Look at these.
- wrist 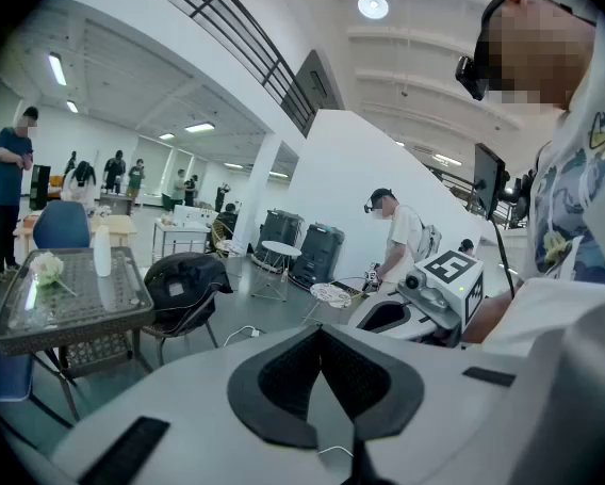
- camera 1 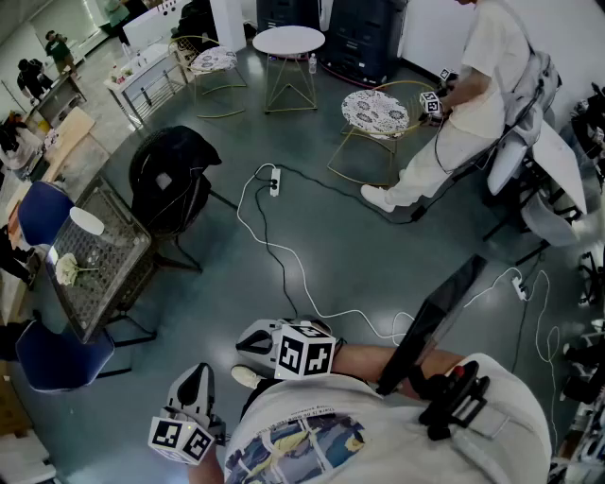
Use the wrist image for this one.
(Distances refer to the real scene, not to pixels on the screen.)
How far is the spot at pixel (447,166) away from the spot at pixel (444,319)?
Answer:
around 8.41 m
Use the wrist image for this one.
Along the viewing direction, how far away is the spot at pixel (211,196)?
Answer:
around 6.09 m
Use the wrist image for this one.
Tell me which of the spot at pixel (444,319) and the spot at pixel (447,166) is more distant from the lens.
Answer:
the spot at pixel (447,166)
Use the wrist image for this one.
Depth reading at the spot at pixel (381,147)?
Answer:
around 2.73 m
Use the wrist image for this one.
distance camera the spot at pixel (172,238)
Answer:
around 1.85 m
